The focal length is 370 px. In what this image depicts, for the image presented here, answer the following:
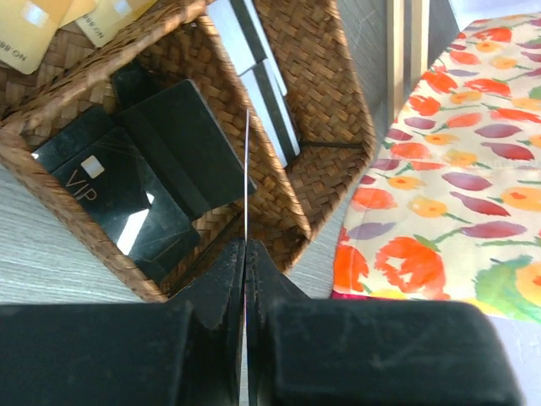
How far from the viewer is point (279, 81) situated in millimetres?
290

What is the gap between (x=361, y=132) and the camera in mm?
280

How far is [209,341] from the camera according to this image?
4.3cm

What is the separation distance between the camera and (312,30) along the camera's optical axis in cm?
24.3

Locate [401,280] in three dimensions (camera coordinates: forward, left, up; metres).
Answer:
(0.243, -0.085, -0.051)

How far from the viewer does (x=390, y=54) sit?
1.373 feet

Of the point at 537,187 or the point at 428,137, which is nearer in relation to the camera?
the point at 537,187

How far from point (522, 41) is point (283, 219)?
35.9 cm

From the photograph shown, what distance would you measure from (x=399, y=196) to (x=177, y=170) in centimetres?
16.8

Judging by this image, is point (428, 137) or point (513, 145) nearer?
point (513, 145)

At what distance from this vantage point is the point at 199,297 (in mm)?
86

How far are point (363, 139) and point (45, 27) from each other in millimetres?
215

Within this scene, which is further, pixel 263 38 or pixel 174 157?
pixel 263 38

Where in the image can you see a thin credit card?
[246, 169]

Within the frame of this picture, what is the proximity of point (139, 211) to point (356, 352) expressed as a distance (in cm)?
21.6

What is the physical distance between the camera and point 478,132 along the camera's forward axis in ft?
1.043

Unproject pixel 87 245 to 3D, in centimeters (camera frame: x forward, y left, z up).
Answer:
(19.9, 10.3, -2.4)

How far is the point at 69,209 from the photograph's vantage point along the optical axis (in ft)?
0.432
